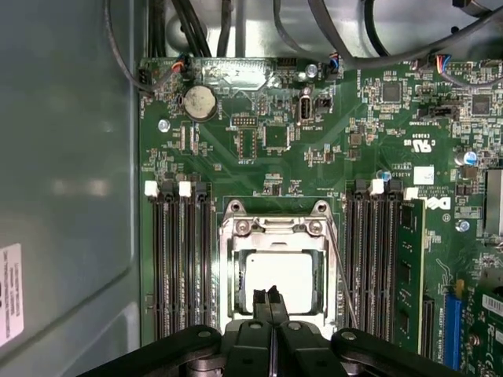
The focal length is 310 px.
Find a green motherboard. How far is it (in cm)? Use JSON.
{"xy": [264, 137], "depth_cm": 20.1}
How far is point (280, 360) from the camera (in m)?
0.107
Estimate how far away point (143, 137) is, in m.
0.201
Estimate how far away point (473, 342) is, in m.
0.181
